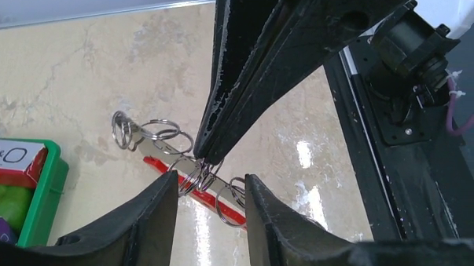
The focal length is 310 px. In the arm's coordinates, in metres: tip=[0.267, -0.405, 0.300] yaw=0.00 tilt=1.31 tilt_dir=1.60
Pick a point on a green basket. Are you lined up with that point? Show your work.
Green basket: pixel (36, 230)
Where the gripper would land if lowered vertically: (210, 179)
Offset right in the image ~ -0.260 m
Offset up in the image ~ 0.014 m, ignoring height (the point only appears below the landing spot because of the viewpoint)
Image right, in the arm's axes = (cos(yaw), sin(yaw)) = (cos(0.00), sin(0.00)) = (1.000, 0.000)
Image up, in the arm's axes = (-sin(yaw), cos(yaw)) = (0.000, 1.000)
Move = offset right * image right + offset up * image up = -0.260 * (1.000, 0.000) + 0.014 * (0.000, 1.000) = (-0.260, 0.014) m
Target = tip + move = (0.267, -0.405) + (-0.260, 0.014) = (0.007, -0.391) m
Distance to move = sqrt((-0.260)**2 + 0.014**2) = 0.260 m
Lined up (within 0.02 m)? 0.260 >= 0.02, so no
